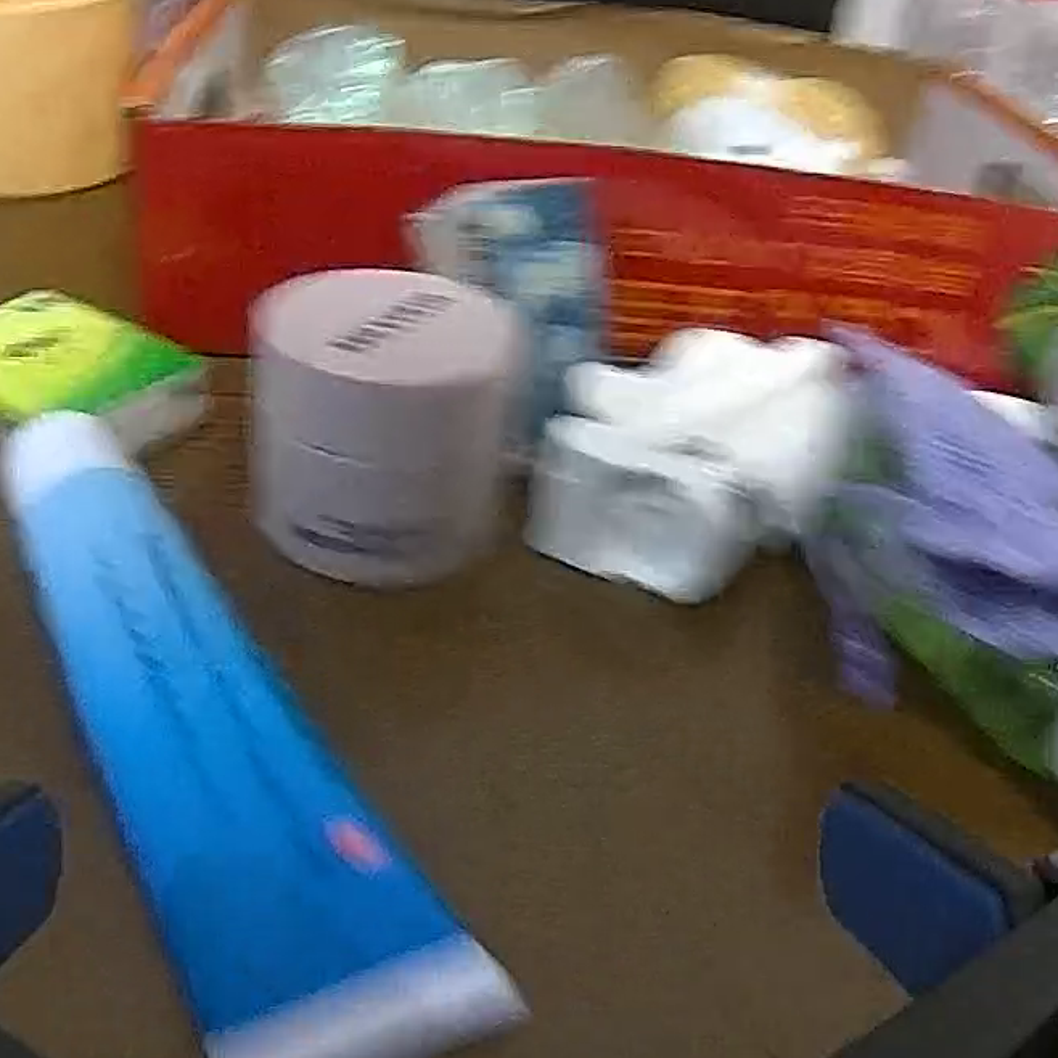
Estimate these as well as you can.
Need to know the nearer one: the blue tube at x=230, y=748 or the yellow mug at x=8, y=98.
the blue tube
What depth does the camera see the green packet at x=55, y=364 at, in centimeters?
27.9 centimeters
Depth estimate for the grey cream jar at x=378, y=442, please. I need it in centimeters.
23.4 centimeters
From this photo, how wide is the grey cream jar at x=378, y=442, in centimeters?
5.4 centimeters
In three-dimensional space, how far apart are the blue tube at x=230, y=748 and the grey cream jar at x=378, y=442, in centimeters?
7.3 centimeters
